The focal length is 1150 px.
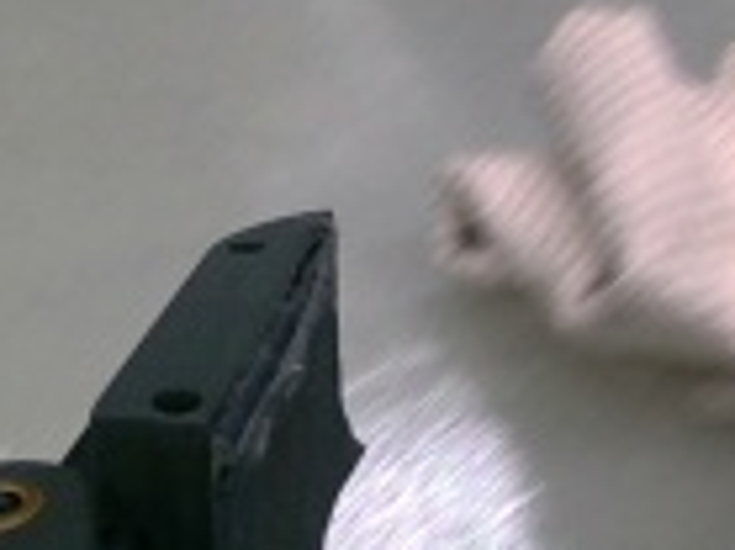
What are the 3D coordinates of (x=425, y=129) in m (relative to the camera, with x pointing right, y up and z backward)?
(0.011, 0.026, -0.207)

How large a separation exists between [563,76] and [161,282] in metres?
0.07

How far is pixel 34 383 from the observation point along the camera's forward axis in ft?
0.56

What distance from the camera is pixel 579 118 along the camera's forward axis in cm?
15.7

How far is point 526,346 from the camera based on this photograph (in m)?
0.17

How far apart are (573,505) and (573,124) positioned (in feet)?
0.17

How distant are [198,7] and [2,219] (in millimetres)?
65

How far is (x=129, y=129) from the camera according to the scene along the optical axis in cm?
21.1

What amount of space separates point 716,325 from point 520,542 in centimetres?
3.8

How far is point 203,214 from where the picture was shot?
0.638ft

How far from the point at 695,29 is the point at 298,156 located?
86 mm

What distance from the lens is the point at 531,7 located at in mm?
231

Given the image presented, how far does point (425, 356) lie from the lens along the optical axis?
0.558ft

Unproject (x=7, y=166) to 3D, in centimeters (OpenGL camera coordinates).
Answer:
(-6.1, 1.9, -20.6)

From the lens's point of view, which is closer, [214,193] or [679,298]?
[679,298]

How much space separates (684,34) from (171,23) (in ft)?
0.34

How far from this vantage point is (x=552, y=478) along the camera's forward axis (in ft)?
0.51

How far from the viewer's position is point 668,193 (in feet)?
0.49

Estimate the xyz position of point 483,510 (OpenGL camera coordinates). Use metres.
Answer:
(0.016, -0.031, -0.152)
